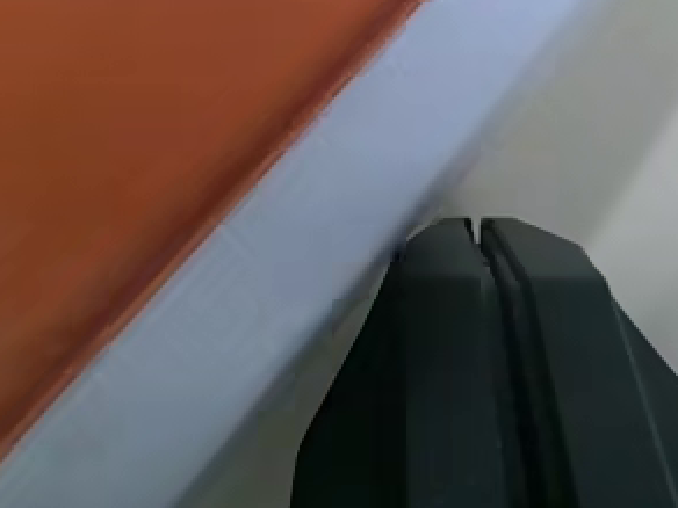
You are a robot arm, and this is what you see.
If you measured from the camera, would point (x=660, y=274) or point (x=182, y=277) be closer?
Point (x=182, y=277).

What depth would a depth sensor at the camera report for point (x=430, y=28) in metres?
0.078 m.

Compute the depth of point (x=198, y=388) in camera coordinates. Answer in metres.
0.070 m.

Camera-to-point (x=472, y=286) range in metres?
0.070 m.

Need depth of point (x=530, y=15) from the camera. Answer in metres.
0.084 m.

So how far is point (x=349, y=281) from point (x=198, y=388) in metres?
0.015 m.

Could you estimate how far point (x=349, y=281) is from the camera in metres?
0.075 m.

